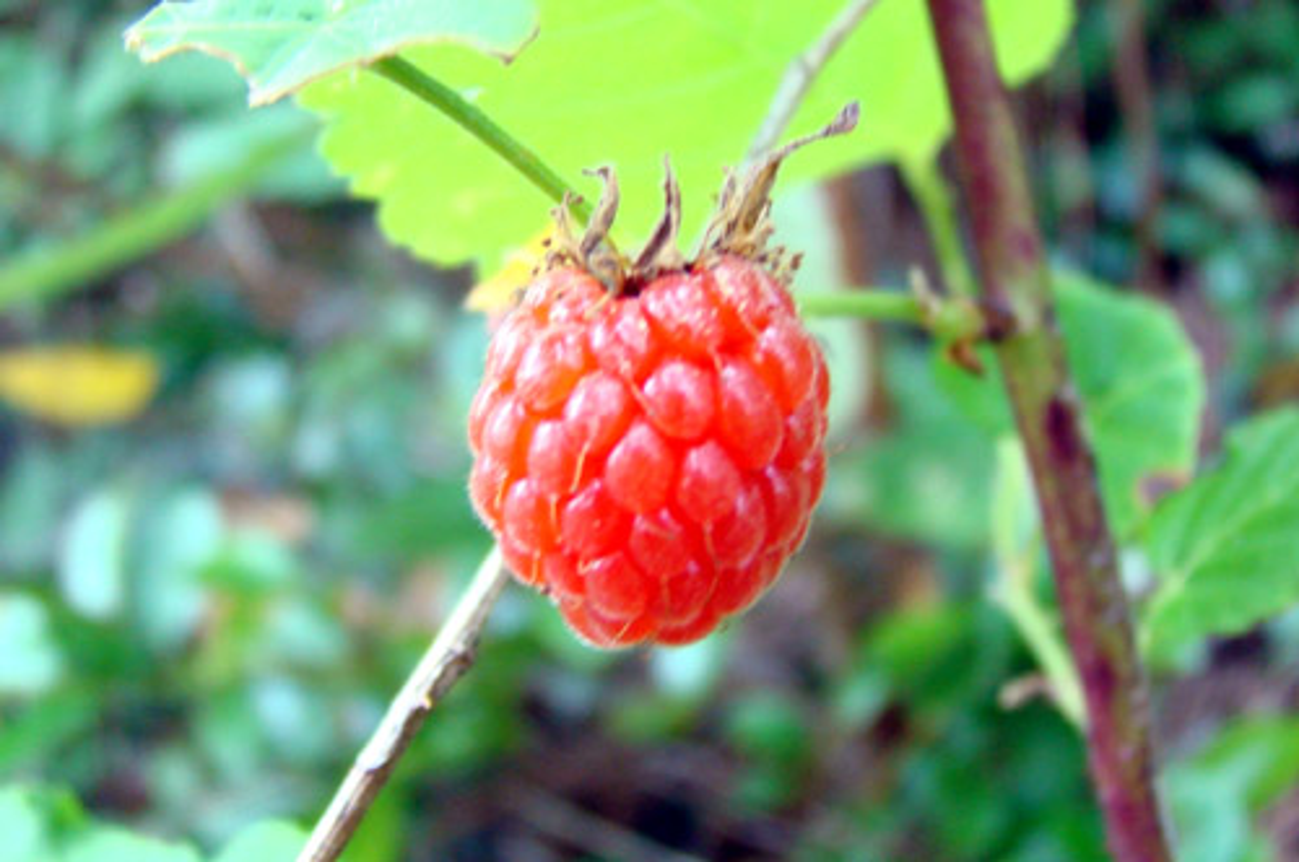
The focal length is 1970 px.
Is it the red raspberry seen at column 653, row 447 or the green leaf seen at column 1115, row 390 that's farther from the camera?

the green leaf

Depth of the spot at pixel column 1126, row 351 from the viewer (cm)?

about 12.6 cm

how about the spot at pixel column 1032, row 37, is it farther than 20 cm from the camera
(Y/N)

N

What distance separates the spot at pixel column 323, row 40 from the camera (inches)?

about 3.0 in

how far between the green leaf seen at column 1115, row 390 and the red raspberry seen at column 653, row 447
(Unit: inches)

about 2.0 in

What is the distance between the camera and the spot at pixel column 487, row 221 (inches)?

about 4.1 in

